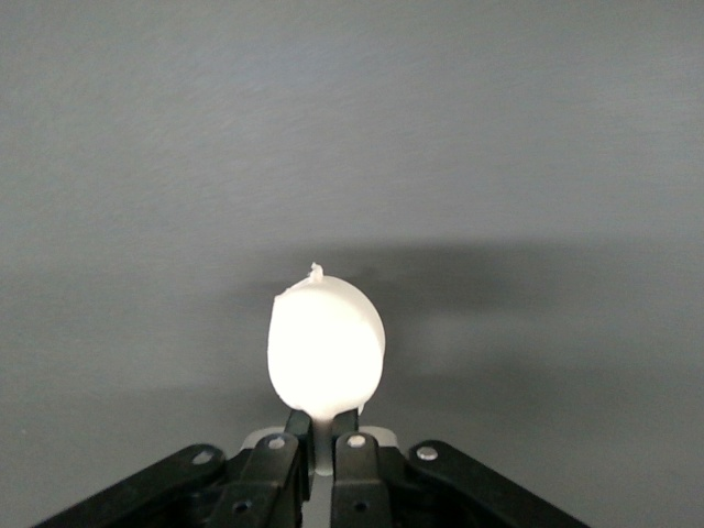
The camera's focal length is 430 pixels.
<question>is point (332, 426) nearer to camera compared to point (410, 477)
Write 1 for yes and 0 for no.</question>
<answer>0</answer>
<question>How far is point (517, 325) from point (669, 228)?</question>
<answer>0.076 metres</answer>
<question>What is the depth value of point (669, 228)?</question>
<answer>0.180 metres</answer>
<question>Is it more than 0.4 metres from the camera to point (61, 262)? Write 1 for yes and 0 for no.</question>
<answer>0</answer>
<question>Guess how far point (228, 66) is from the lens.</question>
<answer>0.168 metres</answer>
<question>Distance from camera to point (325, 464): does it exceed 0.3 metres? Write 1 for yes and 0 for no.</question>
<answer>0</answer>
